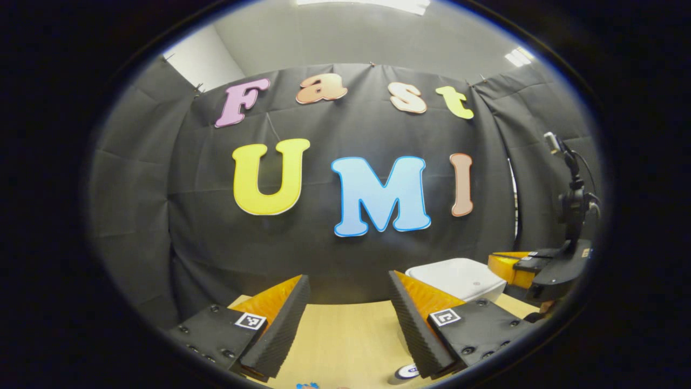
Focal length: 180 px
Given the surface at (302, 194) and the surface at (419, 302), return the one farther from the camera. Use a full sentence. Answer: Given the surface at (302, 194) and the surface at (419, 302), the farther one from the lens is the surface at (302, 194).
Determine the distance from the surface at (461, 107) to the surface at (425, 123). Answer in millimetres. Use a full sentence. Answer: The segment joining the surface at (461, 107) and the surface at (425, 123) has a length of 359 millimeters.
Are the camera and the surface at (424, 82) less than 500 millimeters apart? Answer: no
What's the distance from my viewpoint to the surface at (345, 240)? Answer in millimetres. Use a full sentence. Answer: Looking through the camera, the surface at (345, 240) is about 634 millimeters away.
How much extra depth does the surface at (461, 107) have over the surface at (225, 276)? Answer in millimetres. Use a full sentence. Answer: Taking the surface at (225, 276) as the reference, the surface at (461, 107) is farther away by 108 millimeters.
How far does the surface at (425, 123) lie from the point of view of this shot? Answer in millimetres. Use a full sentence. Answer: The camera's distance to the surface at (425, 123) comes out to 688 millimeters.
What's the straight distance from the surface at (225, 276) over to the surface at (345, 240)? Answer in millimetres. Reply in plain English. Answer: Straight-line distance, the surface at (225, 276) to the surface at (345, 240): 627 millimeters.
